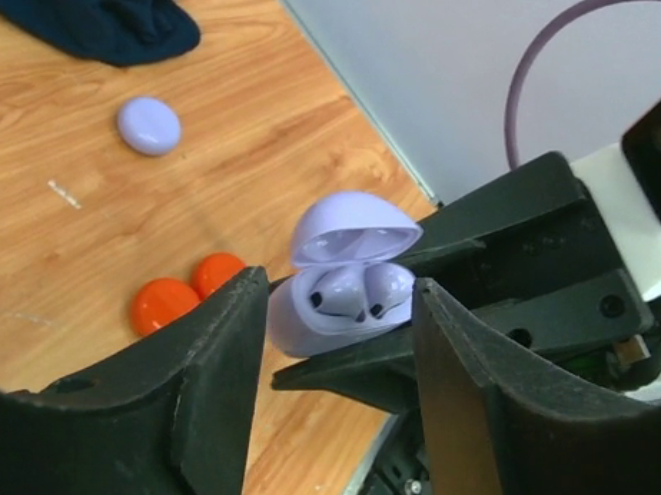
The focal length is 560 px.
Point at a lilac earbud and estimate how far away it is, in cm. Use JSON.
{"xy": [388, 282], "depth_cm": 16.3}
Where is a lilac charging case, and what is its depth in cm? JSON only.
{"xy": [352, 226], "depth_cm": 15.2}
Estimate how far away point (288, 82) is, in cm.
60.5
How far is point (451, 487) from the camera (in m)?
0.098
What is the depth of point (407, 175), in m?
0.679
